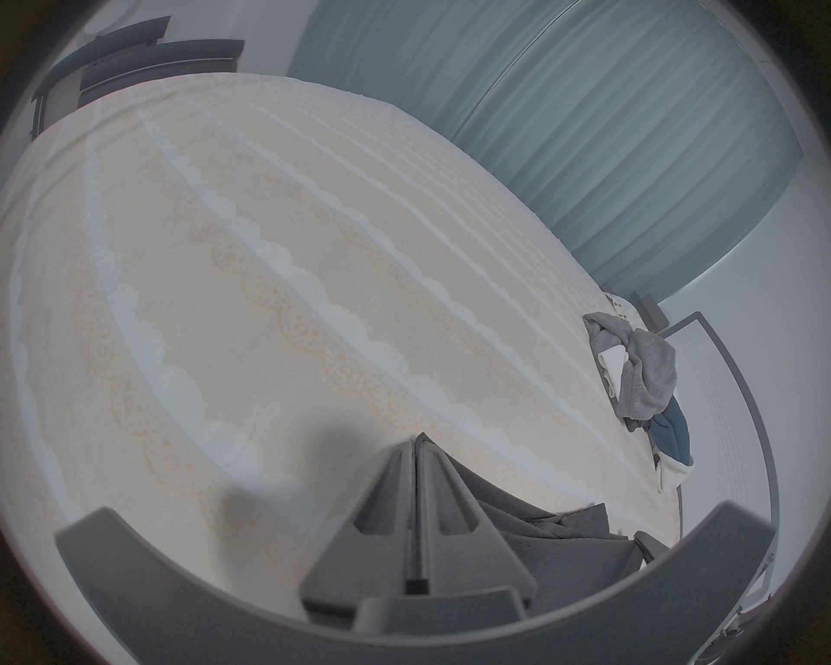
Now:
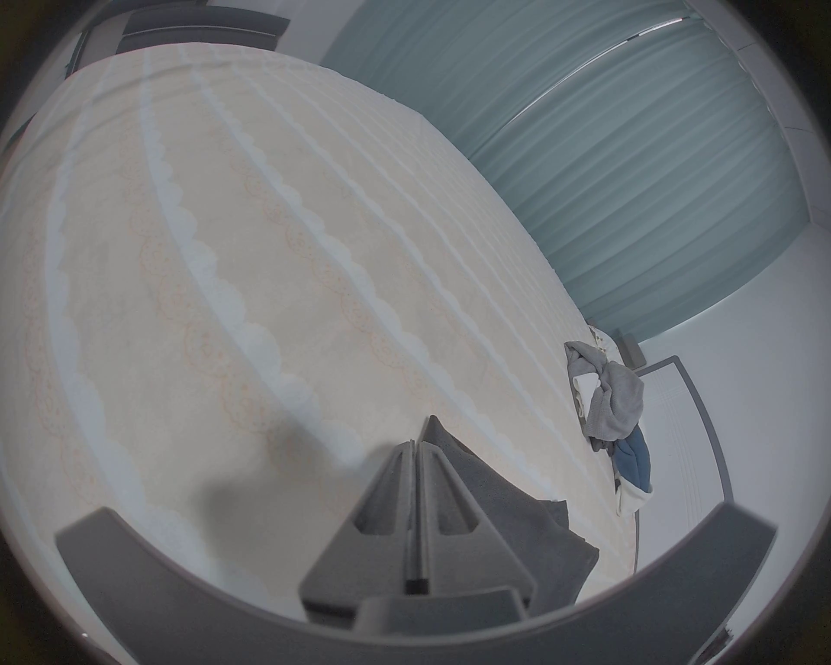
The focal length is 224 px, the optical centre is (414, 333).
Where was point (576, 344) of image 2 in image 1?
[596, 315]
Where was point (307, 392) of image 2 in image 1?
[238, 442]
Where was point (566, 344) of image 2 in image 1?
[585, 318]
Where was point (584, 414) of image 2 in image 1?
[615, 394]
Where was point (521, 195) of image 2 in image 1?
[511, 168]
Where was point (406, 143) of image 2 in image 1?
[373, 130]
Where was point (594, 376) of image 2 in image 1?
[620, 348]
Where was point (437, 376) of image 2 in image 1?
[421, 391]
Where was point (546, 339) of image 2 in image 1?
[562, 315]
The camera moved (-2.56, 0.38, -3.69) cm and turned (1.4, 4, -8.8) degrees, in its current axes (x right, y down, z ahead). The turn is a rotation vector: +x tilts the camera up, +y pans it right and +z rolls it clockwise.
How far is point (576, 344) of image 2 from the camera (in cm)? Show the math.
In image 1: (596, 315)
Lens distortion: too large to triangulate
Depth by eye ≈ 43.9 cm
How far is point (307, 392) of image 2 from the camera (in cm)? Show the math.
In image 1: (238, 442)
Lens distortion: too large to triangulate
Depth by eye ≈ 9.6 cm
